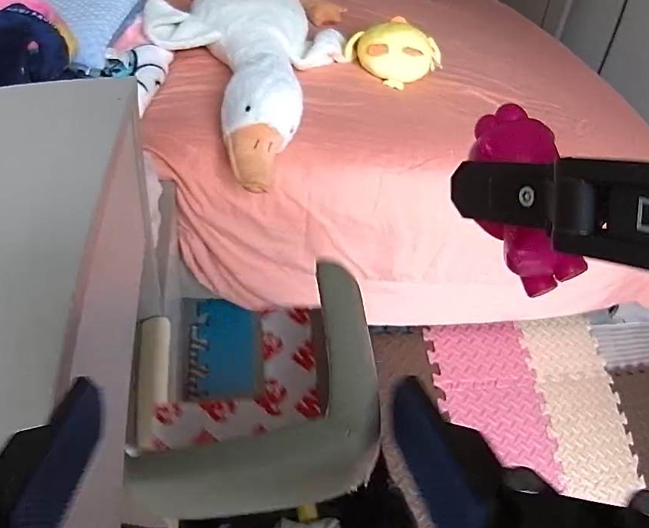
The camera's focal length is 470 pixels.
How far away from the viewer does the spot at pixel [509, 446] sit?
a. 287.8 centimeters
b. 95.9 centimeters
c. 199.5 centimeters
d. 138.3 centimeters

b

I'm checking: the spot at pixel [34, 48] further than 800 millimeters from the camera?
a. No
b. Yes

a

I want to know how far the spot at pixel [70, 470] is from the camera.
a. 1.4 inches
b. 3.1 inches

b

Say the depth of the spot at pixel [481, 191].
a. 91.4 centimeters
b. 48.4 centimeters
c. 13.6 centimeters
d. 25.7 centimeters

c

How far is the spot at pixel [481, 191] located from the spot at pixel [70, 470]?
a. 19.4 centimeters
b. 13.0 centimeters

b

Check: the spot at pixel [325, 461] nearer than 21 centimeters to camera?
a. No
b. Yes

b

